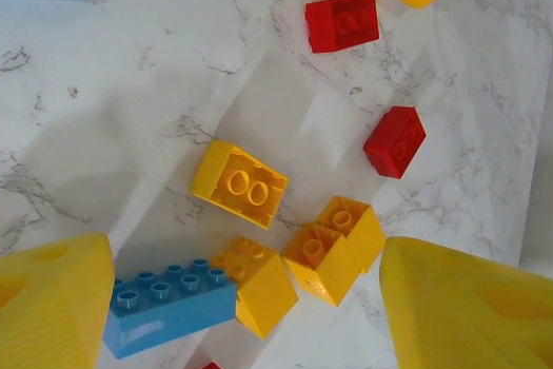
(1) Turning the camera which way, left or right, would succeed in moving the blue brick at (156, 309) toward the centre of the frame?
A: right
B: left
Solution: B: left
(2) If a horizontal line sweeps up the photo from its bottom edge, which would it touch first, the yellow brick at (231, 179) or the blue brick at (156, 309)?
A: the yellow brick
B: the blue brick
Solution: B: the blue brick
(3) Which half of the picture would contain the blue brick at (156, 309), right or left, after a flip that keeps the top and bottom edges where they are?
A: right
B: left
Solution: A: right
